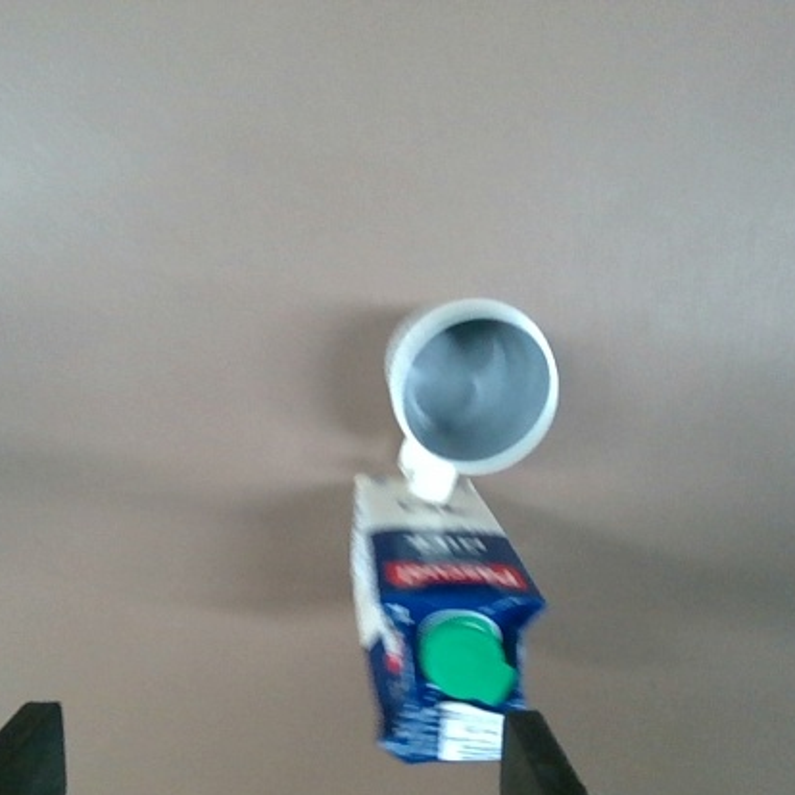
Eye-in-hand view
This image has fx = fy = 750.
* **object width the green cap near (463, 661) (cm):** 3.7
